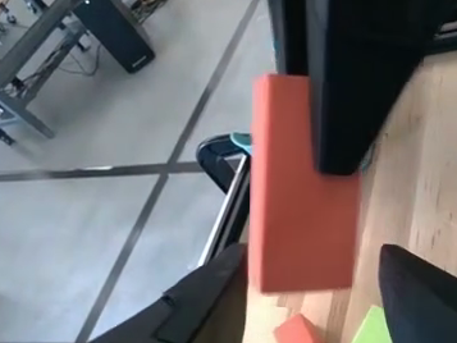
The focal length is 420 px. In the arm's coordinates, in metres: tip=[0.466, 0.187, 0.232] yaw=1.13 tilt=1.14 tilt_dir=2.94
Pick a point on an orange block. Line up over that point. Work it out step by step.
Orange block: at (304, 202)
Where the gripper would land: (321, 265)
Offset right in the image ~ 0.003 m
Offset up in the image ~ 0.007 m
Image right, in the arm's axes = (cos(yaw), sin(yaw)) = (cos(1.13), sin(1.13)) = (0.427, 0.904)
Image up, in the arm's axes = (-sin(yaw), cos(yaw)) = (-0.904, 0.427)
Move = offset right * image right + offset up * image up = 0.003 * (0.427, 0.904) + 0.007 * (-0.904, 0.427) = (-0.005, 0.006) m
New position = tip + move = (0.466, 0.187) + (-0.005, 0.006) = (0.461, 0.193) m
Length of the move = sqrt((-0.005)**2 + 0.006**2) = 0.008 m
Already lined up (within 0.02 m)? 0.008 < 0.02, so yes
